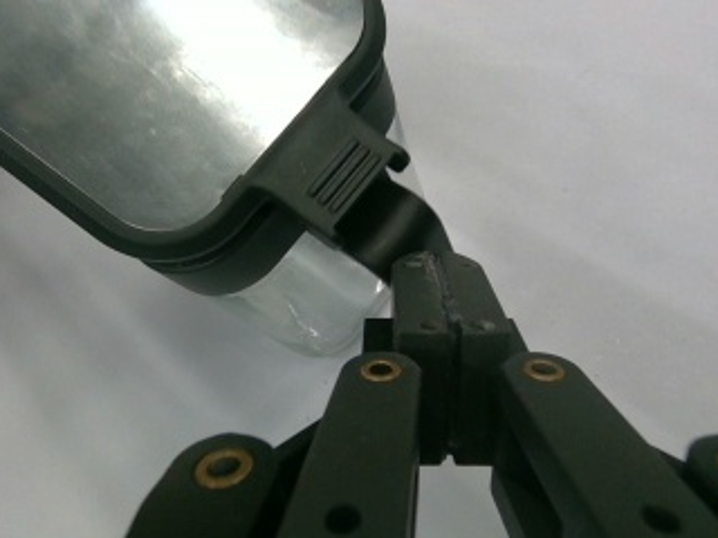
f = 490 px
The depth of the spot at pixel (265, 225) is 10 centimeters.
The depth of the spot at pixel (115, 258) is 22 centimeters.
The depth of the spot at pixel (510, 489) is 7 centimeters.
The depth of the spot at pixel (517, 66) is 20 centimeters.
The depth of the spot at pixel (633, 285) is 14 centimeters.
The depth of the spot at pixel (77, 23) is 10 centimeters.
